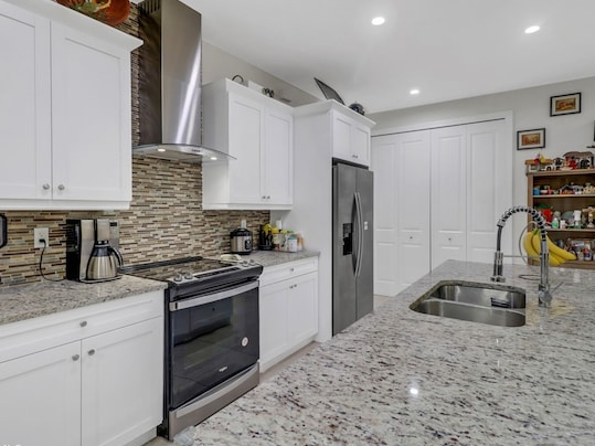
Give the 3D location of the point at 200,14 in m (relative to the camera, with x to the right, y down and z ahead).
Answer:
(-0.70, -1.50, 2.53)

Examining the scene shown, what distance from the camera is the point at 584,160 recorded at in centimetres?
368

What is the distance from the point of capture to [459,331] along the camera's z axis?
1.13m

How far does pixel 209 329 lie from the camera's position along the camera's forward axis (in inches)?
82.2

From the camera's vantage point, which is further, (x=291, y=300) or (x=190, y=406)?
(x=291, y=300)

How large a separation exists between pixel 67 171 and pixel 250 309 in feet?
4.46

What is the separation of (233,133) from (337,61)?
4.36 feet

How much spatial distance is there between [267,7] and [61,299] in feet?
7.34

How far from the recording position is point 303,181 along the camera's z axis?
3.42m

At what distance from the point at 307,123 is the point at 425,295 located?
7.41 ft

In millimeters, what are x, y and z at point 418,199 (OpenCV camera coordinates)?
(1722, -334, 4889)

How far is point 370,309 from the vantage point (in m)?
3.84

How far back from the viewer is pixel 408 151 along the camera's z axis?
4971 mm

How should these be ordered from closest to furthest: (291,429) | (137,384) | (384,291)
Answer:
(291,429), (137,384), (384,291)

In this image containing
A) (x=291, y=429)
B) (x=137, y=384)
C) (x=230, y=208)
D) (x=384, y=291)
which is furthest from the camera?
(x=384, y=291)

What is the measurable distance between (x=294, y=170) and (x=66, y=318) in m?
2.38

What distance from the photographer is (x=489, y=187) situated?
4334mm

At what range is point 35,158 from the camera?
1.67m

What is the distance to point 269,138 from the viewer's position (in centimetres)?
317

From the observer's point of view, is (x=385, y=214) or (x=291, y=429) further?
(x=385, y=214)

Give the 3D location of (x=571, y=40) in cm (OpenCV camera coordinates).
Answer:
(234, -156, 295)

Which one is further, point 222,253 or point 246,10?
point 222,253

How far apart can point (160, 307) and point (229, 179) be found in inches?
46.9
